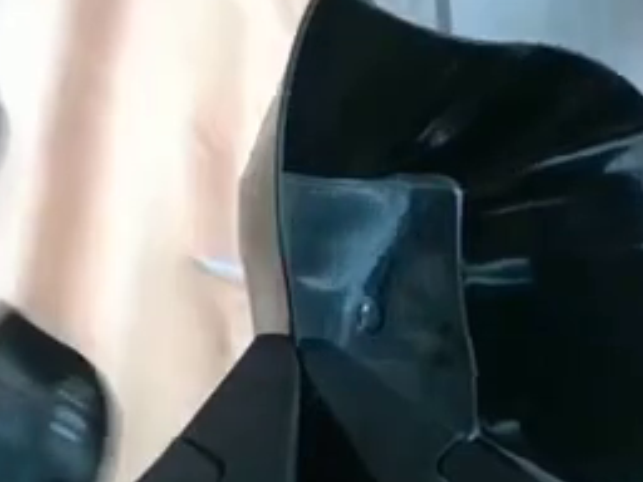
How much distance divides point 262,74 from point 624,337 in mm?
422

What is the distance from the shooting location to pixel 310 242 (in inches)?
5.75

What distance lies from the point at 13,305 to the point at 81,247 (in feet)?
0.167

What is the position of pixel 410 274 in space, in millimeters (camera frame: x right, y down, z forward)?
(16, 6, 154)

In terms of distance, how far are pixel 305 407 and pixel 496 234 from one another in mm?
83

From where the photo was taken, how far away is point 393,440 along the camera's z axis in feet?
0.252

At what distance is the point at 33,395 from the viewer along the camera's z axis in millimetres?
341

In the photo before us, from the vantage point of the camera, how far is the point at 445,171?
0.161 m

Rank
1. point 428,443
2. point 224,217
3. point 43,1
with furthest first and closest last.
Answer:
point 224,217 → point 43,1 → point 428,443

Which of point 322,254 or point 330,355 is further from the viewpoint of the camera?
point 322,254

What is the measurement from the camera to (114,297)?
41.6 cm

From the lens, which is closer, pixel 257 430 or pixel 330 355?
pixel 257 430

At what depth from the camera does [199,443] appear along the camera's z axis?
7.4 cm

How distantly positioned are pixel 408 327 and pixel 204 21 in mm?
413

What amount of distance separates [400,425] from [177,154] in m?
0.410

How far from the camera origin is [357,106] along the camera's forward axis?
5.87 inches

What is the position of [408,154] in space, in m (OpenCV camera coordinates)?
(0.016, -0.016, 0.157)

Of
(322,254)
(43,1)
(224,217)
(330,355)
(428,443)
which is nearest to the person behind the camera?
(428,443)

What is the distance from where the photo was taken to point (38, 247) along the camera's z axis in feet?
1.286

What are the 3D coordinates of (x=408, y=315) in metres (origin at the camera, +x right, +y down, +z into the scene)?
(0.015, 0.013, 0.152)

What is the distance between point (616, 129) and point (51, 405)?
0.884 feet

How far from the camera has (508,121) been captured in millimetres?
158

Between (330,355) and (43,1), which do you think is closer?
(330,355)
